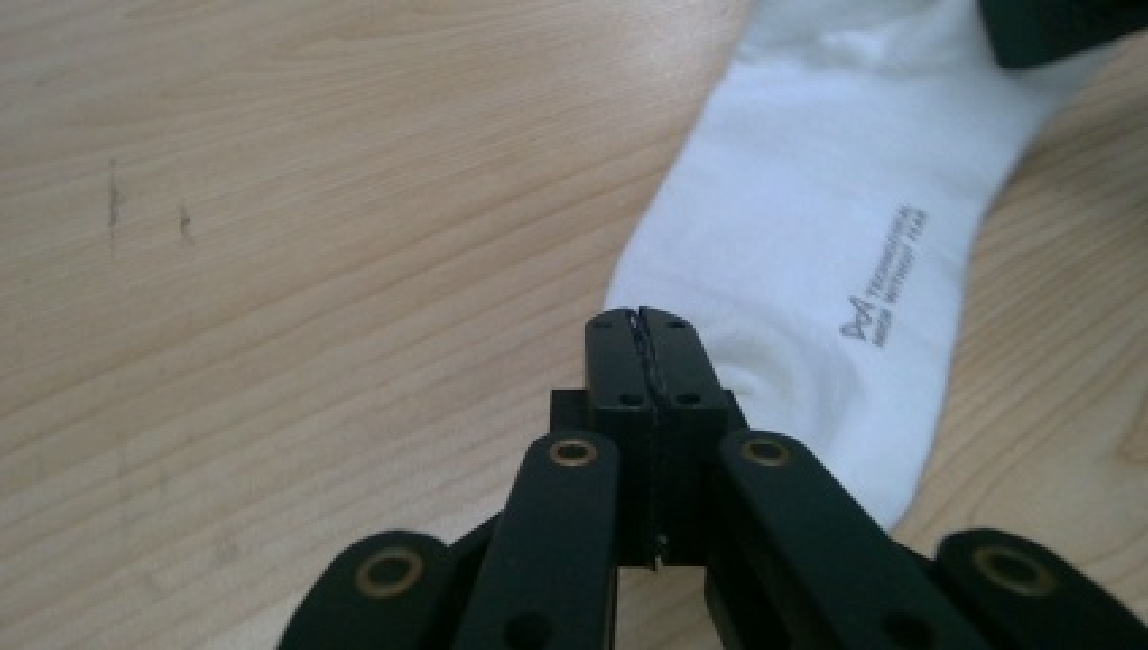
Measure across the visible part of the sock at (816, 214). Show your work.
True size ~ 8.0 cm
Opposite edges: (681, 157), (962, 277)
Size in the image = sqrt((962 - 681)**2 + (277 - 157)**2) = 306 px
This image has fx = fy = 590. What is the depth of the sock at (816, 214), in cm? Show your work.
Distance from the camera = focal length * true size / size in the image = 590 * 8.0 / 306 = 15.4 cm
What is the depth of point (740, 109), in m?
0.18
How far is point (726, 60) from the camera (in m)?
0.20
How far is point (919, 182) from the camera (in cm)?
16.2
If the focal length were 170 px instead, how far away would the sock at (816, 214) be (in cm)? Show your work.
Distance from the camera = focal length * true size / size in the image = 170 * 8.0 / 306 = 4.4 cm
